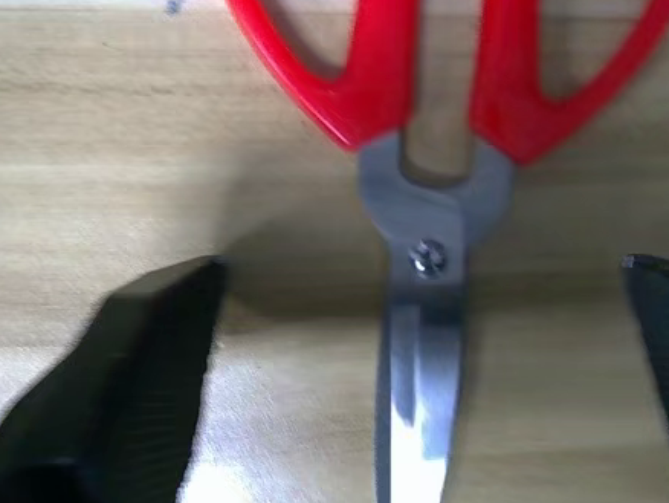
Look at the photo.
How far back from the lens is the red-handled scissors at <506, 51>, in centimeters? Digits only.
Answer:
9.8
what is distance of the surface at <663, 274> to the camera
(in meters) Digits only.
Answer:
0.085
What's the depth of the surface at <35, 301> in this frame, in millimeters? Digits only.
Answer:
107
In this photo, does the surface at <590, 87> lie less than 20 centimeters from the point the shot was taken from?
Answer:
Yep
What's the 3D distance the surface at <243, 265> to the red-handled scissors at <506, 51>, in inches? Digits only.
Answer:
2.3
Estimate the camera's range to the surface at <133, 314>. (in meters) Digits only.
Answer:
0.076
